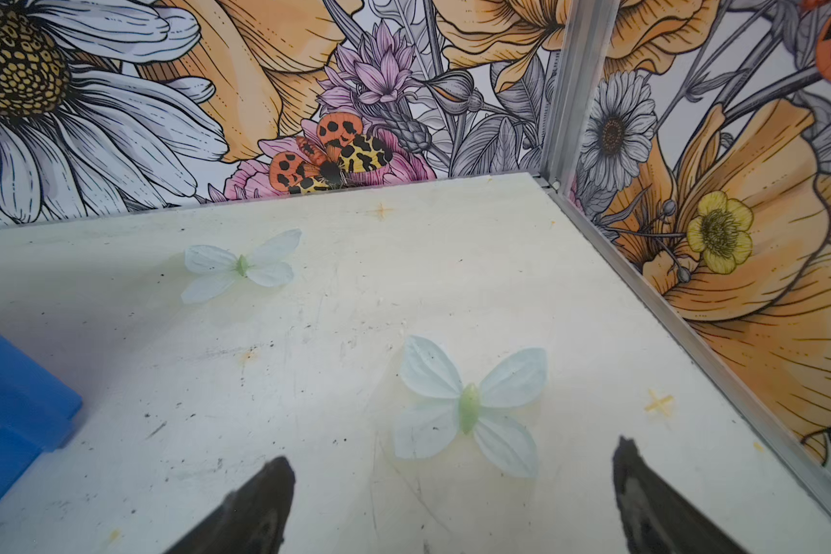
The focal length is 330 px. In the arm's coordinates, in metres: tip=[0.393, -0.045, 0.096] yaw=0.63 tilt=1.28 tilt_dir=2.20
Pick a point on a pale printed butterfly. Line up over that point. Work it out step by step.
Pale printed butterfly: at (468, 406)
Where the gripper would land: (451, 541)
Offset right in the image ≈ 0.011 m
Offset up in the image ≈ 0.064 m
Image right, in the arm's axes = (cos(yaw), sin(yaw)) = (cos(0.63), sin(0.63)) = (0.808, 0.589)
Image up, in the arm's axes = (-sin(yaw), cos(yaw)) = (-0.589, 0.808)
Move = offset right × image right + offset up × image up = 0.011 × (0.808, 0.589) + 0.064 × (-0.589, 0.808) = (-0.029, 0.058) m
Target = tip + move = (0.393, -0.045) + (-0.029, 0.058) = (0.364, 0.013) m
Length of the move = √((-0.029)² + 0.058²) = 0.065 m
Lined up to begin with (within 0.02 m)? 0.065 ≥ 0.02, so no
